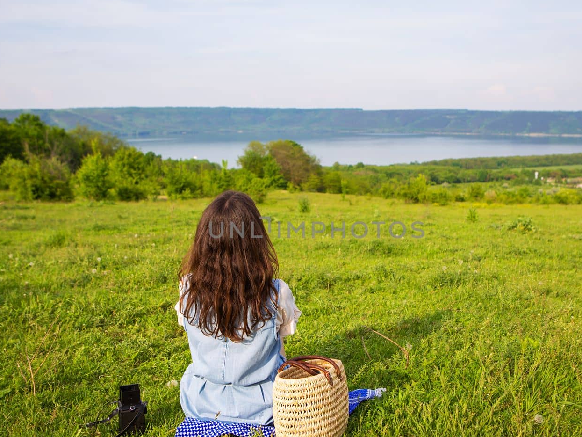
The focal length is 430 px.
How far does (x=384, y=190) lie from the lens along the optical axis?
43.7 metres

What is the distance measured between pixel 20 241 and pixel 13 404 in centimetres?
775

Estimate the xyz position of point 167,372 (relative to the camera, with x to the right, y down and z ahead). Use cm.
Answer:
(-107, 133, 375)

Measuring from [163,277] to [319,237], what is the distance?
4.39 metres

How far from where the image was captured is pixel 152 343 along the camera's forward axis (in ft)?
14.0

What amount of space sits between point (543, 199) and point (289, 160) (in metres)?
47.7

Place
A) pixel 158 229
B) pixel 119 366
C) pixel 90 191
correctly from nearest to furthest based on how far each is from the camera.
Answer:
1. pixel 119 366
2. pixel 158 229
3. pixel 90 191

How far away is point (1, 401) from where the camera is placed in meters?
3.22

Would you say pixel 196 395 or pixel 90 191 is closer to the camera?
pixel 196 395

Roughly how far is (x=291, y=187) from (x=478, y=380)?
49.7 m

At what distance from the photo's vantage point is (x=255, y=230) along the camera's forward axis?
2.47 metres

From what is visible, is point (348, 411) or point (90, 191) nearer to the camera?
point (348, 411)

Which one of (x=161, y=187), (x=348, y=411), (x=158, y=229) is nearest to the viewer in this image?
(x=348, y=411)

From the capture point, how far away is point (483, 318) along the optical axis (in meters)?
4.46

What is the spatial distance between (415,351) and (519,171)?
3336 inches

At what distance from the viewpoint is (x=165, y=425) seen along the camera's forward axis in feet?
9.23

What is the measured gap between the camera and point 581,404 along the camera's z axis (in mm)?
2743

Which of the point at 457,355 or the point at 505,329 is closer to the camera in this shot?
the point at 457,355

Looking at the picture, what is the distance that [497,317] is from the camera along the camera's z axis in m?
4.51

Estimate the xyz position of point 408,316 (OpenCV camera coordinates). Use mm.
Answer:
(1303, 1077, 4641)

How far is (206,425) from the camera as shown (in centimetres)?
265

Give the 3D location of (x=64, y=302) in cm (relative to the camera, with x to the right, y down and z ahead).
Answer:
(-264, 98, 515)

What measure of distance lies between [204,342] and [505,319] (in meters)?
3.32
